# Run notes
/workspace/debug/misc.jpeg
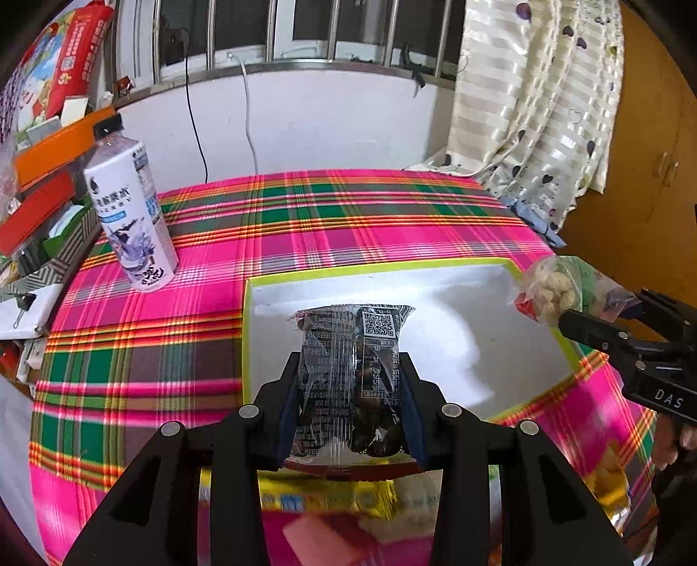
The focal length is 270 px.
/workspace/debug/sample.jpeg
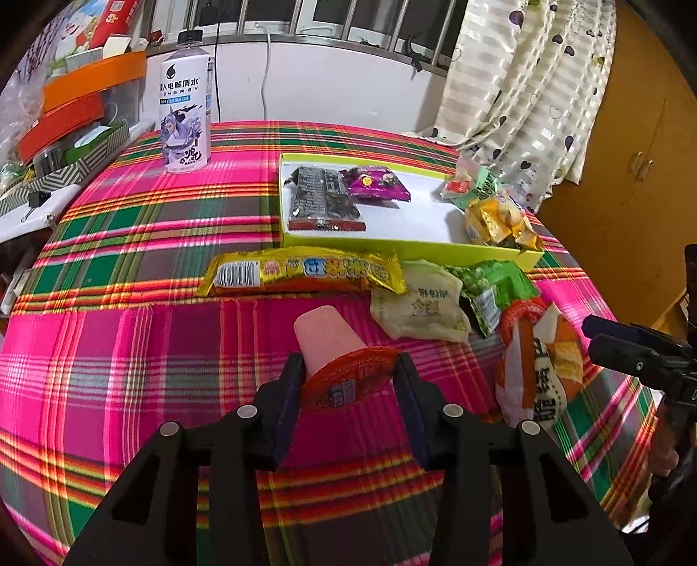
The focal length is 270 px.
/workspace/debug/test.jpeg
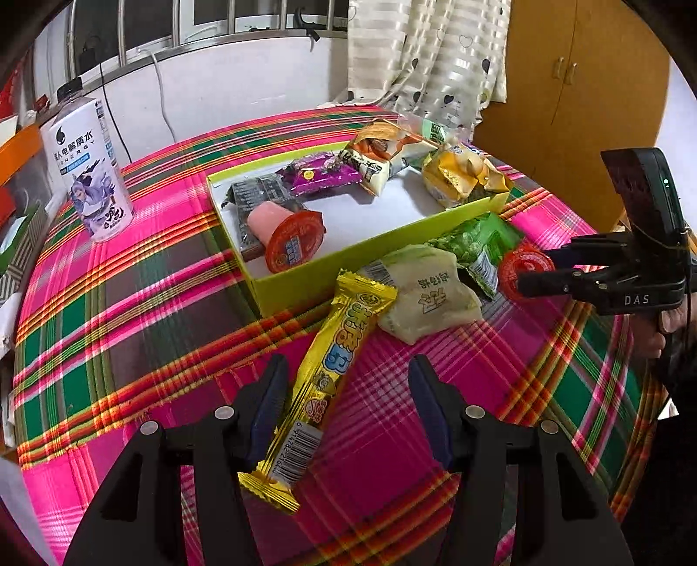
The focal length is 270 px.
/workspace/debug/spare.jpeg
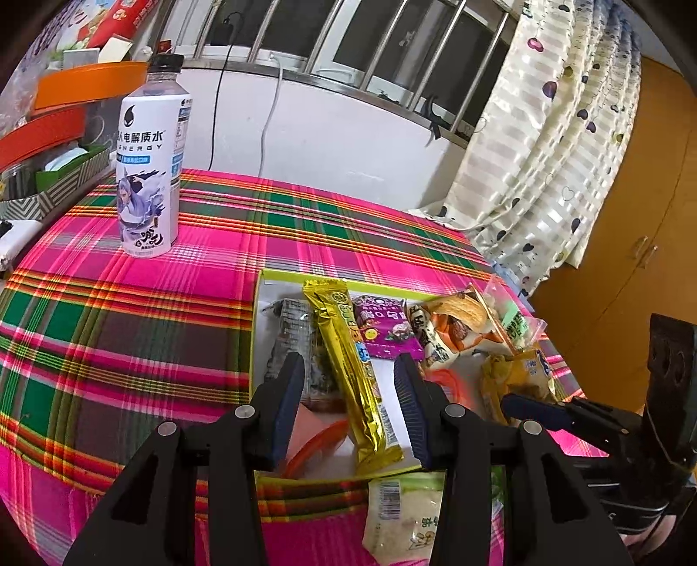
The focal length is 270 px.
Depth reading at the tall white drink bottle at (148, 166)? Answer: Roughly 14.8 cm.
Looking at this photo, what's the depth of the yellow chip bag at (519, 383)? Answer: Roughly 17.3 cm.
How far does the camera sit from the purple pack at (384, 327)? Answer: Roughly 19.4 cm.
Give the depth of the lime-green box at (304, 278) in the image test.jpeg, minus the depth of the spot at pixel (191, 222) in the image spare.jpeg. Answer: -11.8 cm.
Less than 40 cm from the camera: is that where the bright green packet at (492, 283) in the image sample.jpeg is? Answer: Yes.
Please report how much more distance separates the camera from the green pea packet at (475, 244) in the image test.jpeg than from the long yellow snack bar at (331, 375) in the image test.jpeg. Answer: Roughly 5.7 cm.
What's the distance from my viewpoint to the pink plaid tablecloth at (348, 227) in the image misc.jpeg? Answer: Roughly 33.5 cm.
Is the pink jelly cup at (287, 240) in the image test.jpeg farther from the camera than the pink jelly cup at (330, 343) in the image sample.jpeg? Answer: Yes.
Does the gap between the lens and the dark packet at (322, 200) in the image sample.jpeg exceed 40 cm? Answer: No.
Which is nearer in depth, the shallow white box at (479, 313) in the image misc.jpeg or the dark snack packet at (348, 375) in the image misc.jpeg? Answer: The dark snack packet.
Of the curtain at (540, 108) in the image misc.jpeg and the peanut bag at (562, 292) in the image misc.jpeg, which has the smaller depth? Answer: The peanut bag.
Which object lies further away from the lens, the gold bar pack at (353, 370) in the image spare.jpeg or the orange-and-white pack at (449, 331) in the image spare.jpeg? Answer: The orange-and-white pack.
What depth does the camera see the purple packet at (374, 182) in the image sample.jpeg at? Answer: Roughly 24.7 cm.
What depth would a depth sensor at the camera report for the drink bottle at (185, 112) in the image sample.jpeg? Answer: Roughly 20.5 cm.
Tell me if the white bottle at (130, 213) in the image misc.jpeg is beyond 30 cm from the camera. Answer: No.
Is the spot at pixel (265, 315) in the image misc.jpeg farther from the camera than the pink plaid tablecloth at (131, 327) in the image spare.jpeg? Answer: Yes.
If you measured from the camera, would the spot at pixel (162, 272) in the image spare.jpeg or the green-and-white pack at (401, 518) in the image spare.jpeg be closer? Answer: The green-and-white pack at (401, 518) in the image spare.jpeg.
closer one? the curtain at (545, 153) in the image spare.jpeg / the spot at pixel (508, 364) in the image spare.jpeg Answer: The spot at pixel (508, 364) in the image spare.jpeg.
